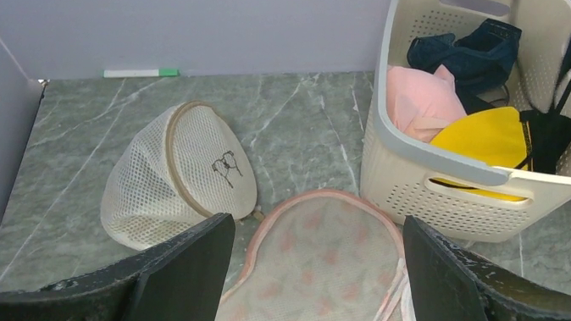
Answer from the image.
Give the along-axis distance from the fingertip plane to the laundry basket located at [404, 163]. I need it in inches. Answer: roughly 7.2 in
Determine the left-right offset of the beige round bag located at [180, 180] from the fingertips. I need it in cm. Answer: left 16.1 cm
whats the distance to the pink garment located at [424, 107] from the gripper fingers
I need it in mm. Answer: roughly 367 mm
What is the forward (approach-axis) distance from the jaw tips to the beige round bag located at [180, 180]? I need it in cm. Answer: roughly 16.6 cm
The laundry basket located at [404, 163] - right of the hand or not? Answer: yes
